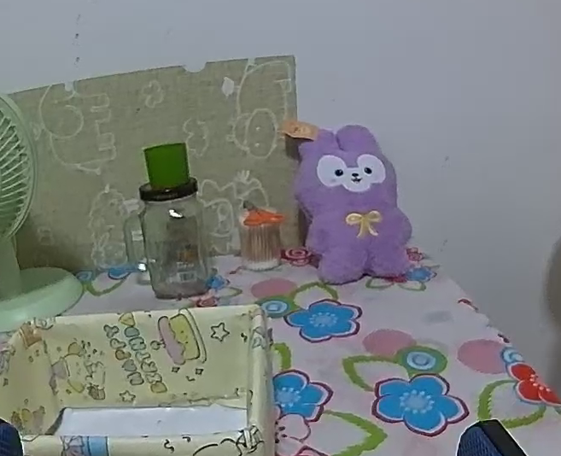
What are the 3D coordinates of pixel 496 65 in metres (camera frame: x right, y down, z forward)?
(0.340, -0.258, 0.749)

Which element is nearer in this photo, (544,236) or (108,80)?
(108,80)

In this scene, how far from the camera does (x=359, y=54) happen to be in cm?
72.5

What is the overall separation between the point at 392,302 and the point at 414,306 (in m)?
0.027

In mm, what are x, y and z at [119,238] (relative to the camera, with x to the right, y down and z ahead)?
(-240, 14, 763)

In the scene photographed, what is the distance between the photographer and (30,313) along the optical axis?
1.972 feet

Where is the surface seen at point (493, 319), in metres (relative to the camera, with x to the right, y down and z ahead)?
(0.385, 0.157, 0.879)

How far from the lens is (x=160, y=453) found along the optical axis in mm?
250

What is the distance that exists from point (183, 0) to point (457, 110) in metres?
0.433

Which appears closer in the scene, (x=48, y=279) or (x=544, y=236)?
(x=48, y=279)

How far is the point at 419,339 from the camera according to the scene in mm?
513

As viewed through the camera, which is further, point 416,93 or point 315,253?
point 416,93

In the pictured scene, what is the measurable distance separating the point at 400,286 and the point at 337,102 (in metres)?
0.280

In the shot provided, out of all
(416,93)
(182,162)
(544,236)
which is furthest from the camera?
(544,236)

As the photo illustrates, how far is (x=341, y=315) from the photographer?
1.874 feet

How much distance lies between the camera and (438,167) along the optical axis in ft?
2.584

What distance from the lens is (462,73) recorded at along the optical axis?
74.8 cm

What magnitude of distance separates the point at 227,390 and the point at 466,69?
604 mm

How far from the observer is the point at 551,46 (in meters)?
0.748

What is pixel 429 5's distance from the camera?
2.337 ft

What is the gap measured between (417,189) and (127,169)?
17.12 inches

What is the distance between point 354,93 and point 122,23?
1.126 feet

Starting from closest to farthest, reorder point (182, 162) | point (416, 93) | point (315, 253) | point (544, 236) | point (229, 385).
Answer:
point (229, 385) → point (182, 162) → point (315, 253) → point (416, 93) → point (544, 236)
